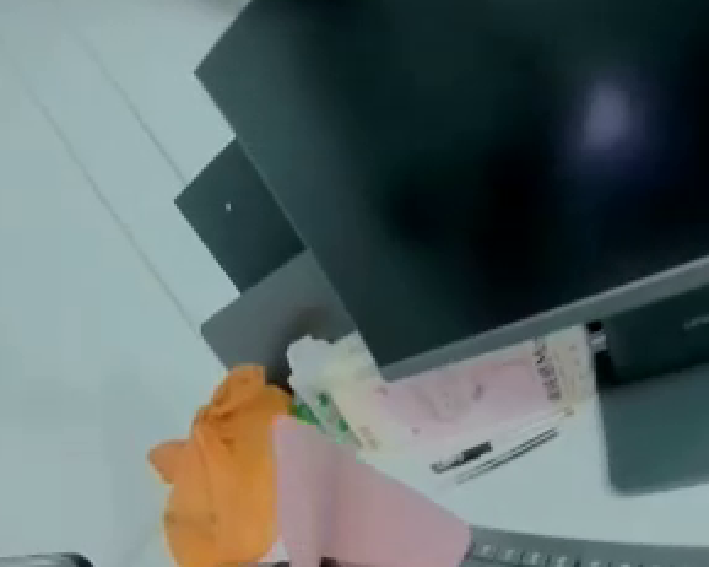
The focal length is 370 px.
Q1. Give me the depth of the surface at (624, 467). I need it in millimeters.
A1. Around 225 mm.

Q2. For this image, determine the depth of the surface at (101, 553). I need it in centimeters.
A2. I'd say 43.2 cm.

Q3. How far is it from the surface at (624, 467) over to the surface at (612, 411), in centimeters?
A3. Approximately 6.6 cm.

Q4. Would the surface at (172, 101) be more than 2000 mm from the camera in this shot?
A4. No.

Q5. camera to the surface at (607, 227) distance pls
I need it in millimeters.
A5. Estimated at 223 mm.

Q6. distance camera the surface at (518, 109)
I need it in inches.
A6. It's roughly 8.8 in from the lens.

